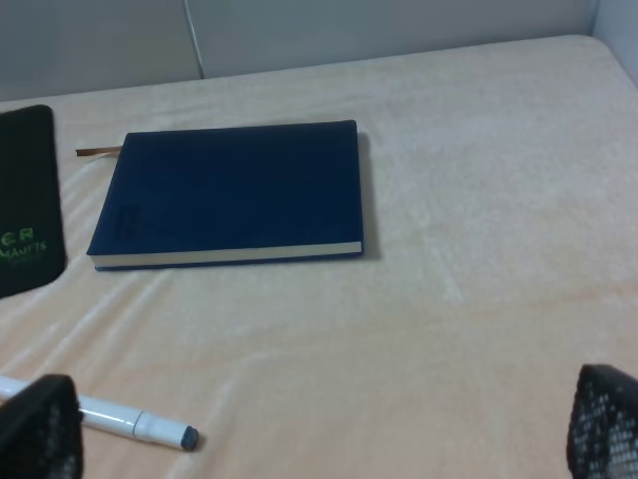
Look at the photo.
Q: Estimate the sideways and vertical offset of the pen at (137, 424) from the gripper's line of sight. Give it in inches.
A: 3.8 to the left; 6.7 down
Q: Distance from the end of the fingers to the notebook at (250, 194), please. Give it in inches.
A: 16.2
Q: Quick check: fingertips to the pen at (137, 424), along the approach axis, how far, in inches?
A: 8.8
